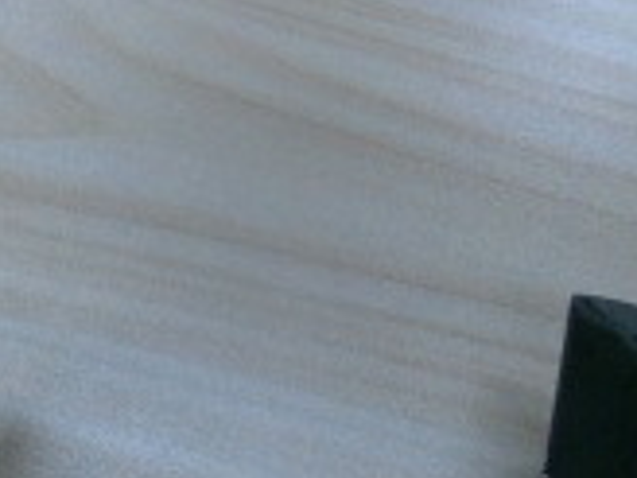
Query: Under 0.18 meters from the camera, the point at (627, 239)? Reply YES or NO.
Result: YES
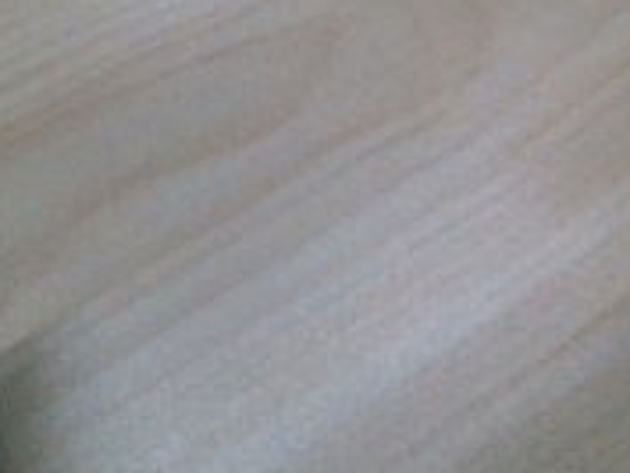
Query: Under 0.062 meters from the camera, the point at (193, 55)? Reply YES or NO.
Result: NO
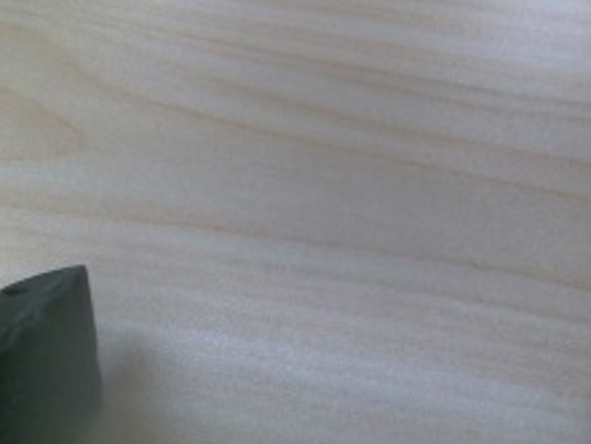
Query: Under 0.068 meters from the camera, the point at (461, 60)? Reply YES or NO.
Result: NO
